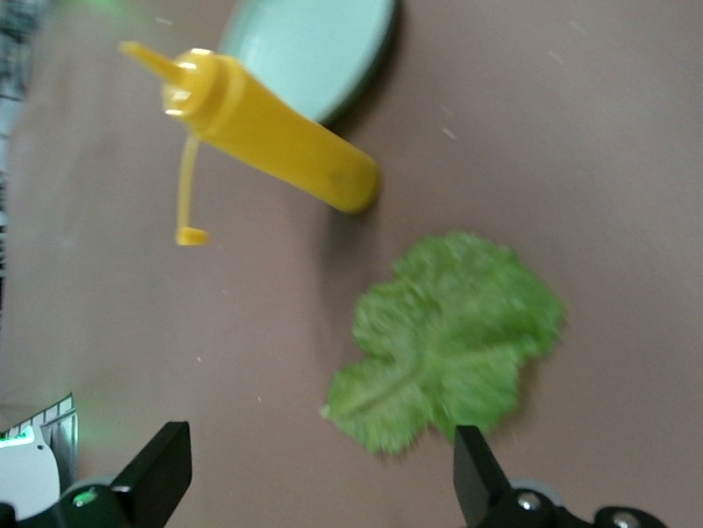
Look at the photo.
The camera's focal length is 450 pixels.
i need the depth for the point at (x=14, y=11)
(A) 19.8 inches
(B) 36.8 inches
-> B
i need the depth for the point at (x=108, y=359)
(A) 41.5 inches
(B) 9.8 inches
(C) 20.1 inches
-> C
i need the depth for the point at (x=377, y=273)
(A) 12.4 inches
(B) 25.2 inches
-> A
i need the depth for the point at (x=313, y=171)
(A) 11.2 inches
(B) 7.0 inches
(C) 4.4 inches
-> A
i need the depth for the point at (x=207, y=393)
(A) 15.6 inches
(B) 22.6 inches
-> A
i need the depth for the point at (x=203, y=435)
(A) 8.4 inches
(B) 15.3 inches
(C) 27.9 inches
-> B
